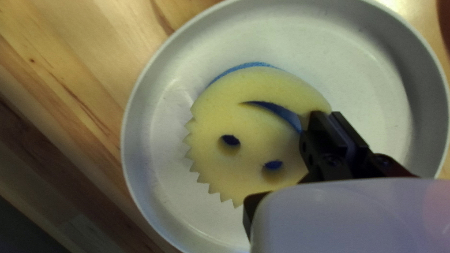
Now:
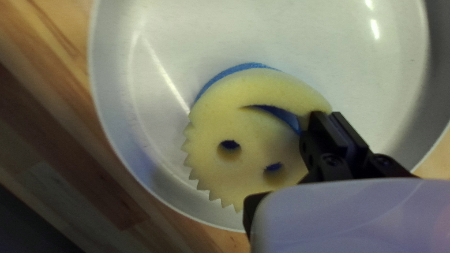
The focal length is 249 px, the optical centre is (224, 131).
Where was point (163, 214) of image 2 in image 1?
out of view
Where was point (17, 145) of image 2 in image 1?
[60, 202]
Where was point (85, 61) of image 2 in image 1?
[114, 138]
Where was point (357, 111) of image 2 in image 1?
hidden
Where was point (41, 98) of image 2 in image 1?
[79, 167]
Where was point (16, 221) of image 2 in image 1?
out of view
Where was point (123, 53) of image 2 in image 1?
[145, 133]
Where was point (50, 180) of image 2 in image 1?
[85, 229]
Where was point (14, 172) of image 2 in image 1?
[57, 223]
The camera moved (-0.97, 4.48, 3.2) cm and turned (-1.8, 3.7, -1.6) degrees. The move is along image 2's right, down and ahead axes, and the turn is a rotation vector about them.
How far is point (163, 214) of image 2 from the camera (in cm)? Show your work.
In image 1: out of view, so can't triangulate
Depth ≈ 23.8 cm
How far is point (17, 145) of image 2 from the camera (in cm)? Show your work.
In image 1: (60, 202)
Lens distortion: small
With the camera's turn undone = (60, 202) rotated by (1.8, -3.7, 1.6) degrees = (35, 192)
Parallax in y = 192 − 145 = 47 px
Pixels from centre = 192 − 131 = 61 px
Depth = (focal length × move down − pixels from centre × move ahead) / parallax = (249 × 4.48 − 61 × 3.2) / 47 = (1115.52 − 195.2) / 47 = 920.32 / 47 = 19.6 cm
